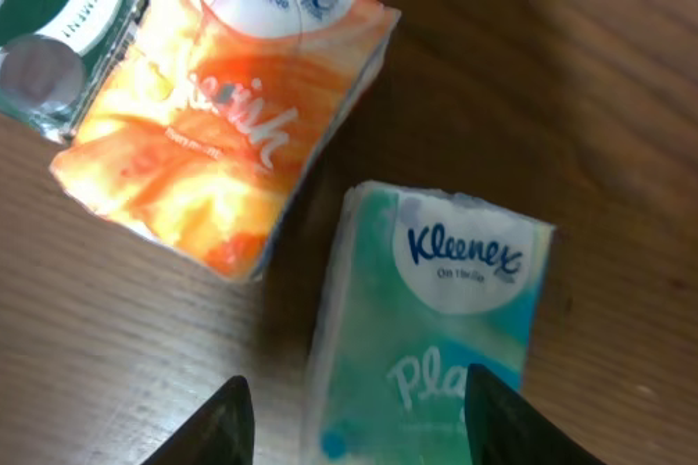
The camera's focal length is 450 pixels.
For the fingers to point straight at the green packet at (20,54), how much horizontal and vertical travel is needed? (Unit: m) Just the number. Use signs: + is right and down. -0.07, -0.07
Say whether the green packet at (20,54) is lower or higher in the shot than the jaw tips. higher
